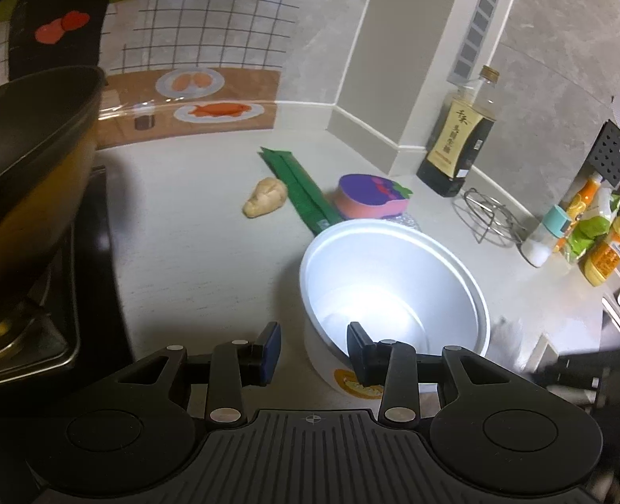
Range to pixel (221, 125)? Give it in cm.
Approximately 47.3 centimeters.

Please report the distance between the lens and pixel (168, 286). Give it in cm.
Approximately 23.9 centimeters.

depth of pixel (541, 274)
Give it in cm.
Approximately 43.0 centimeters.

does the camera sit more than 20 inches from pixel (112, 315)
No.

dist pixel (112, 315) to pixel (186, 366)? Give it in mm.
Approximately 163 millimeters.

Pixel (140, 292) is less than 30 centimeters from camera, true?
Yes.

